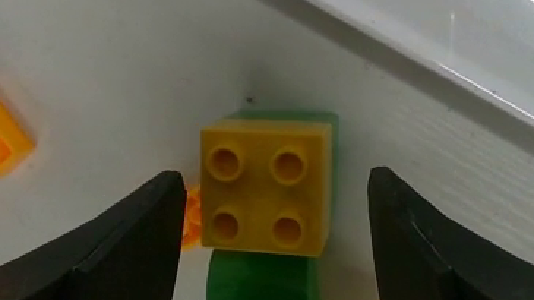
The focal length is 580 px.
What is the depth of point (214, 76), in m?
0.183
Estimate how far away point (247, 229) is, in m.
0.145
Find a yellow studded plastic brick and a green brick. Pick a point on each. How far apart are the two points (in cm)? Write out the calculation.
Yellow studded plastic brick: at (265, 167), depth: about 14.3 cm
Green brick: at (249, 281), depth: about 17.1 cm
Difference in the image plane: about 3.7 cm
Depth difference = 17.1 - 14.3 = 2.8 cm
Distance = sqrt(difference in the image plane^2 + depth difference^2) = sqrt(3.7^2 + 2.8^2) = 4.6 cm
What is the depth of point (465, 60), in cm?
16.7
